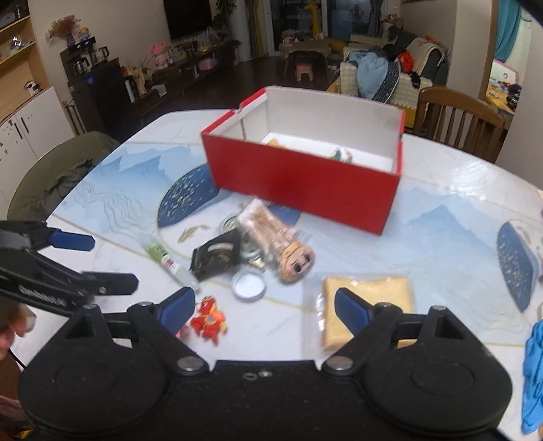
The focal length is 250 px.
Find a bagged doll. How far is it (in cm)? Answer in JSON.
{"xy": [281, 241], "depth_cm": 30.1}
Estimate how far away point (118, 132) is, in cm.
205.1
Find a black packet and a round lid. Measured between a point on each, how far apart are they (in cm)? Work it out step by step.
Black packet: pixel (213, 257), depth ~ 29.4 cm
Round lid: pixel (249, 285), depth ~ 30.2 cm
Difference across the image ~ 5.4 cm
Depth difference = 30.2 - 29.4 = 0.8 cm
Straight-line distance = sqrt(difference across the image**2 + depth difference**2) = sqrt(5.4**2 + 0.8**2) = 5.5 cm
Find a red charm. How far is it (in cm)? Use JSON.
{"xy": [208, 321], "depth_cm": 26.1}
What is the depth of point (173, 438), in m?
0.032
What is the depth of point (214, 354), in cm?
25.0
